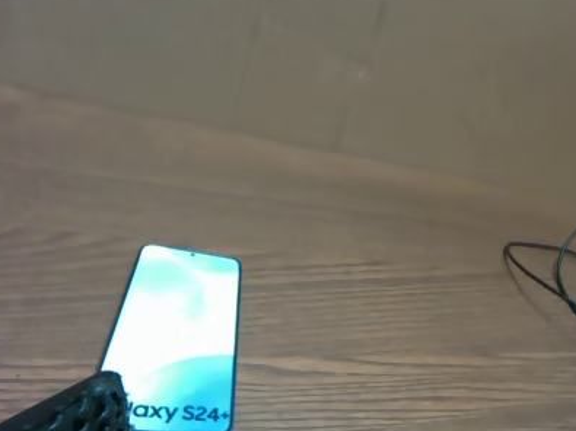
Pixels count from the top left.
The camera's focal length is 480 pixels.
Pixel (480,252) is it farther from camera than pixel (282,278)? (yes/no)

Yes

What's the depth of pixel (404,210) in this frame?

About 0.567 m from the camera.

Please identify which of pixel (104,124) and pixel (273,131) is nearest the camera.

Pixel (104,124).

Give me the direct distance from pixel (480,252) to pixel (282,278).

Somewhere around 0.267 m.

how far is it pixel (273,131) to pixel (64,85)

My estimate is 0.237 m.

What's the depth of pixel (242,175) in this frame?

0.525 m from the camera.

